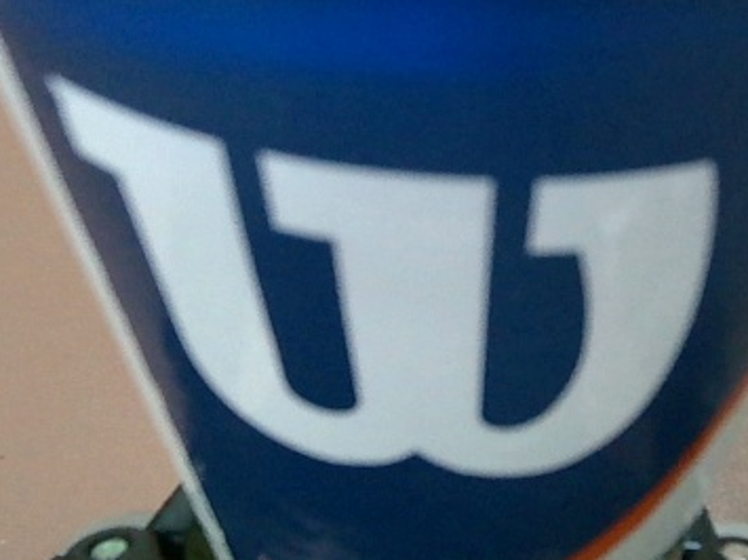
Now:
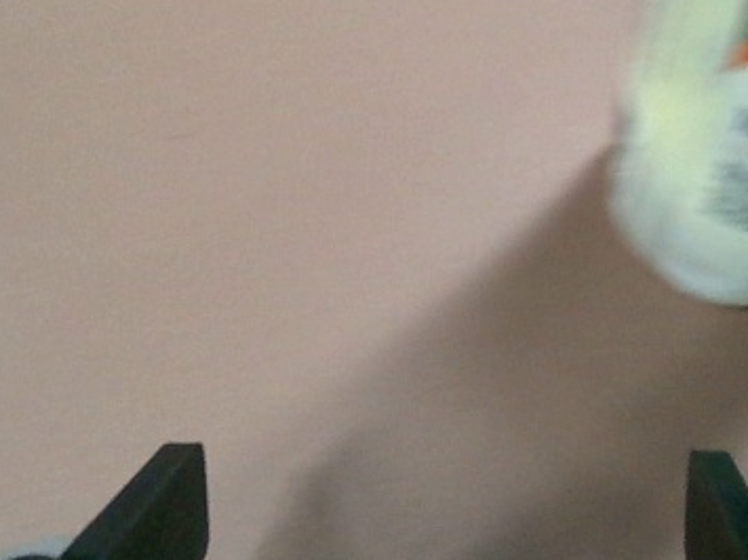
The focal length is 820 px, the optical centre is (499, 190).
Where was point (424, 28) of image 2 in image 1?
[103, 419]
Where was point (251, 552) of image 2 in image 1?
out of view
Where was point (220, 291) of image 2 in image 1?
out of view
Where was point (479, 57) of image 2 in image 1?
[157, 458]
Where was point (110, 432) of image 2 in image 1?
out of view
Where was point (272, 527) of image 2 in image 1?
out of view
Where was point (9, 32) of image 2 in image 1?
out of view
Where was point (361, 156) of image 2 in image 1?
out of view
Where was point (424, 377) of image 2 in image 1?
out of view
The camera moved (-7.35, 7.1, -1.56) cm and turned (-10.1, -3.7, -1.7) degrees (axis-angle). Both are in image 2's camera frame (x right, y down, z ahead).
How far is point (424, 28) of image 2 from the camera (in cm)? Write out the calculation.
Match in image 1: (103, 419)
Lens distortion: small
Corrected for the turn = (103, 419) rotated by (10.1, 3.7, 1.7) degrees = (173, 255)
Shift in x = 173 - 424 = -251 px
Pixels from centre = 173 - 499 = -326 px
Depth = (focal length × move right - pixels from centre × move ahead) / shift = (820 × (-7.35) - (-326) × (-1.56)) / (-251) = (-6027 - 508.56) / (-251) = -6535.56 / (-251) = 26.0 cm
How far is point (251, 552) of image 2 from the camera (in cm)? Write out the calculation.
Match in image 1: out of view, so can't triangulate
Depth by eye ≈ 16.8 cm
